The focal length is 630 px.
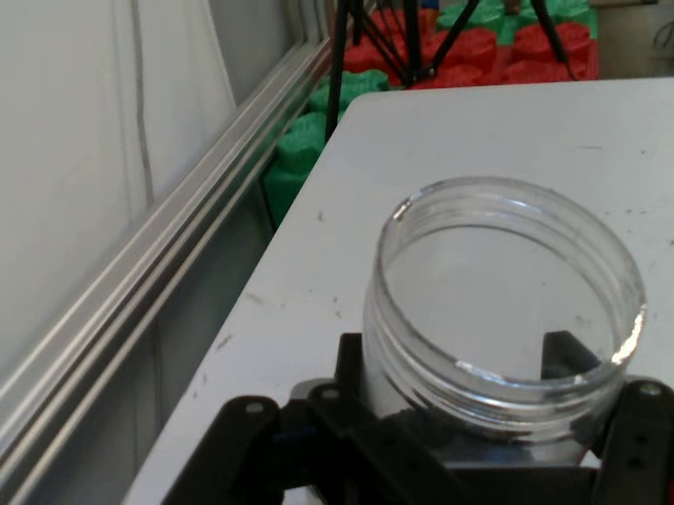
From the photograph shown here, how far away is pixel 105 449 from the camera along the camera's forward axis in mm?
700

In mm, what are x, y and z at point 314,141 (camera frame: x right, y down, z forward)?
(-32, -154, 879)

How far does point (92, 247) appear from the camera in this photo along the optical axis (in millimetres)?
683

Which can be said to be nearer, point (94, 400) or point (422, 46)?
point (94, 400)

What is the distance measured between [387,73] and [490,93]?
0.295 metres

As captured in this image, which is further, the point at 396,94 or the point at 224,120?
the point at 224,120

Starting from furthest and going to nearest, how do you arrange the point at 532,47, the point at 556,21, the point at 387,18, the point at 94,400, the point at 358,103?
1. the point at 387,18
2. the point at 556,21
3. the point at 532,47
4. the point at 358,103
5. the point at 94,400

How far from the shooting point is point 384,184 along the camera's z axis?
669 millimetres

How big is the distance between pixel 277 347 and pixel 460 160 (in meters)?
0.303

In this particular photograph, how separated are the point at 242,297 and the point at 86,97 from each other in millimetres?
287

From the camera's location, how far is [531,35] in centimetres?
102.9

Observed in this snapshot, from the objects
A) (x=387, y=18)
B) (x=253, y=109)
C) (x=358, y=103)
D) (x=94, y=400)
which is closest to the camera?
(x=94, y=400)

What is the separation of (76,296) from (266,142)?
36.0 cm

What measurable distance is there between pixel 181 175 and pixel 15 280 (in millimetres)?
281

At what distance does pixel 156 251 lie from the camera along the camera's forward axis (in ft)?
2.186

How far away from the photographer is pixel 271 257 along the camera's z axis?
603mm

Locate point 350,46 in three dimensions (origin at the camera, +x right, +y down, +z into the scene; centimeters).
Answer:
(2.2, -36.3, 112.3)

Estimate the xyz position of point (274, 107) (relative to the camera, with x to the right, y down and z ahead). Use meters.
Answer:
(-0.090, -0.207, 0.909)

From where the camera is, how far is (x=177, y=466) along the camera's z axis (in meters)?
0.436

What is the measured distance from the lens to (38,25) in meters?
0.601

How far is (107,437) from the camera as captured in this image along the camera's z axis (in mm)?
702

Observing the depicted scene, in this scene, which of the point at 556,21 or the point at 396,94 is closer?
the point at 396,94

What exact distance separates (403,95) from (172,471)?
0.564 meters
